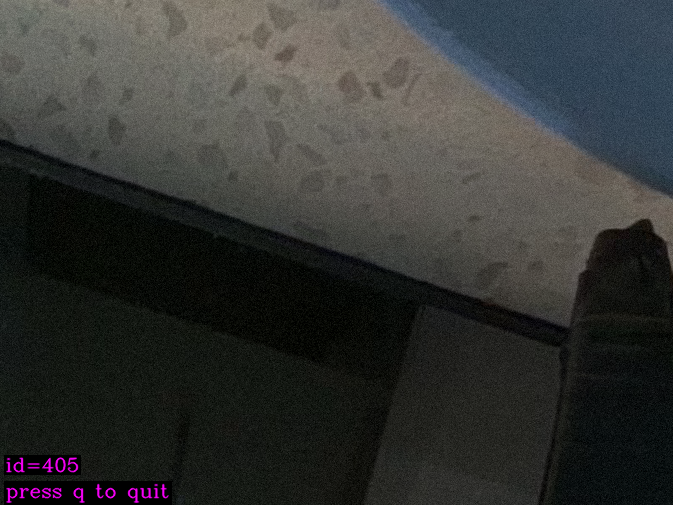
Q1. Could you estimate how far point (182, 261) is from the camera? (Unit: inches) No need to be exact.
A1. 6 in

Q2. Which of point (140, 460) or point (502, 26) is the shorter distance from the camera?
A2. Point (502, 26)

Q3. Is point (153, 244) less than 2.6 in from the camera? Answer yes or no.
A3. No

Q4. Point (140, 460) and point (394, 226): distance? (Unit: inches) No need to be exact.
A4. 2 in

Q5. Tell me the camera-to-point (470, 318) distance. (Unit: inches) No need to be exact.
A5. 6 in

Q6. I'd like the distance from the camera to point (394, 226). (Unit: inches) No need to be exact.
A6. 6 in

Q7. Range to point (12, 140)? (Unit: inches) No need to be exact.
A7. 6 in

